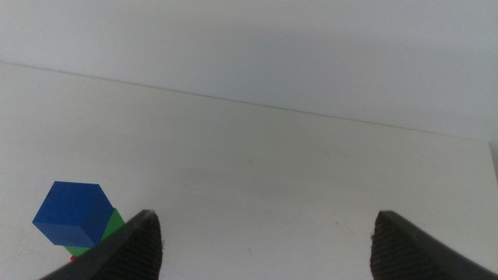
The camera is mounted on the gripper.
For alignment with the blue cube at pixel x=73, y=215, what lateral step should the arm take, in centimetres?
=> left by 19.0
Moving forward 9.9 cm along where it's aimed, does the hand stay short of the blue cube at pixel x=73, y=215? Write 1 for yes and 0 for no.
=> 1
